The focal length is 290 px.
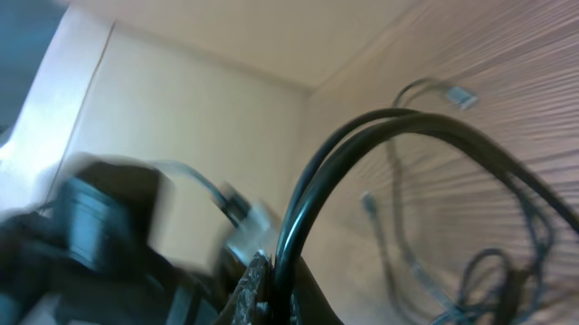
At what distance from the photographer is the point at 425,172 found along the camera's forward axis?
334 mm

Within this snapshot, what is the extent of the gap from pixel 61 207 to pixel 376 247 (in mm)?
345

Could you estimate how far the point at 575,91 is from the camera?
0.205 m

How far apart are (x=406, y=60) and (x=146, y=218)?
1.358ft

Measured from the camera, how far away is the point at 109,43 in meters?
0.877

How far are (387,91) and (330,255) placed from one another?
0.974 feet

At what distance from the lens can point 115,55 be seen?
2.879 feet

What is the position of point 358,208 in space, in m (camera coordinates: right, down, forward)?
(0.114, 0.074, 0.465)

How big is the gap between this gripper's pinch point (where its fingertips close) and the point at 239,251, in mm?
137

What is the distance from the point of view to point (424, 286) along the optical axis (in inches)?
11.49

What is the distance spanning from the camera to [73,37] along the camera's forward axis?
849mm

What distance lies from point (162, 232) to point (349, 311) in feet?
2.141

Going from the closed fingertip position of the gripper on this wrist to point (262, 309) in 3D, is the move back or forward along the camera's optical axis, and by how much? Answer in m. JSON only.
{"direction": "back", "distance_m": 0.034}

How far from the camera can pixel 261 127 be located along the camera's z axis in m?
0.964

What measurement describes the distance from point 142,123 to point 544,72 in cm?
91.9

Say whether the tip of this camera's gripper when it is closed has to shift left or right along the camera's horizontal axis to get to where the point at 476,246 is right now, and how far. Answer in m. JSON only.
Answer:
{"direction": "right", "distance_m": 0.162}

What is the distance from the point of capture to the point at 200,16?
0.715m

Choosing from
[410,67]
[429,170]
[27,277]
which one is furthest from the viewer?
[410,67]

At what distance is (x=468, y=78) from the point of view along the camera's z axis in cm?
30.7

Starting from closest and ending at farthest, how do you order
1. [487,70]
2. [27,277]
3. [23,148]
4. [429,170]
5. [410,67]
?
[27,277]
[487,70]
[429,170]
[410,67]
[23,148]

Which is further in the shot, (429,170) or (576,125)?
(429,170)

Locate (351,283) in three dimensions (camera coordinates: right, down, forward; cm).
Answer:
(9.4, 17.9, 42.9)

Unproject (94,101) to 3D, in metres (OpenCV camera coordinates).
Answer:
(-0.569, -0.177, 0.861)

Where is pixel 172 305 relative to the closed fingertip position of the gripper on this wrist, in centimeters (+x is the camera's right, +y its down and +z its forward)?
(-8.3, 7.0, 11.7)

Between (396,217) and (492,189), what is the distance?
13.3 centimetres

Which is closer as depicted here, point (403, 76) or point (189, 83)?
point (403, 76)
